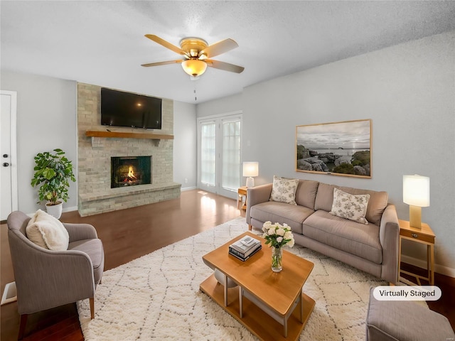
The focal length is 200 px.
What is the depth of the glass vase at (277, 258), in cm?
165.1
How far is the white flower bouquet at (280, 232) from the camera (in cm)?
162.3
